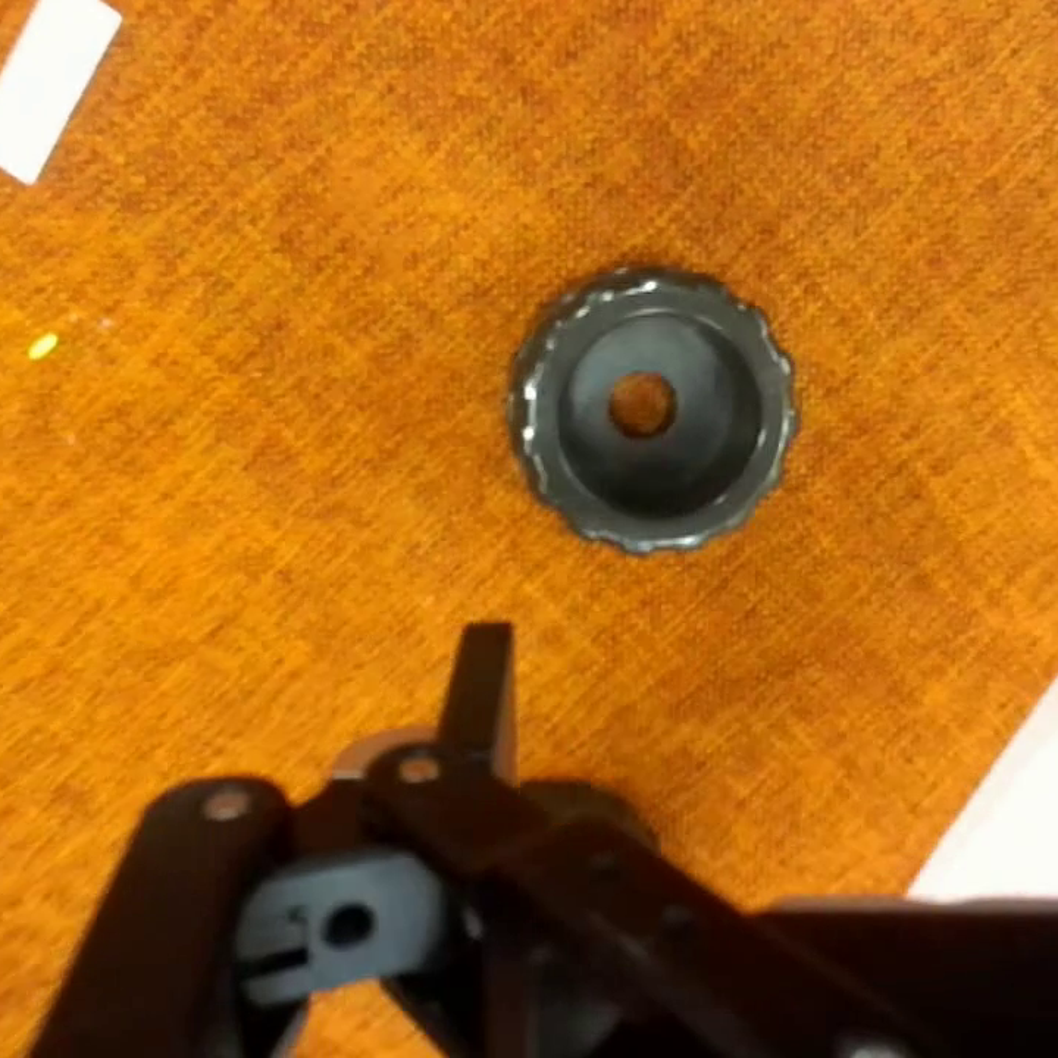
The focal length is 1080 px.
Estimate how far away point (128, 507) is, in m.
0.234
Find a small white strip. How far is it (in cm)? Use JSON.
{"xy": [40, 87], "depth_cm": 21.1}
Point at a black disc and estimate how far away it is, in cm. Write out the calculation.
Location: (541, 418)
Edge pixels: (510, 411), (795, 411)
Apparent size = 795 - 510 = 285 px
True size ≈ 6.2 cm
Depth = focal length · true size / apparent size = 1080 · 6.2 / 285 = 23.5 cm
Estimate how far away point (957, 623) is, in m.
0.267
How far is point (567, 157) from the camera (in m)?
0.230
